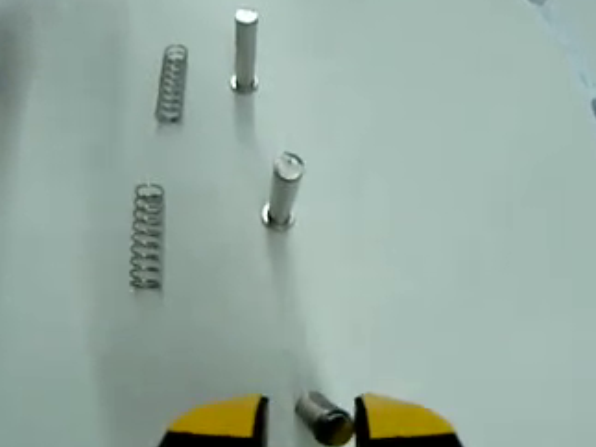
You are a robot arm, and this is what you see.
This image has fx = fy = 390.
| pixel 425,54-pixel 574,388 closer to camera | pixel 574,388 |
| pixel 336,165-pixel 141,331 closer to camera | pixel 141,331 |
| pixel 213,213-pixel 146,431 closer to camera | pixel 146,431 |
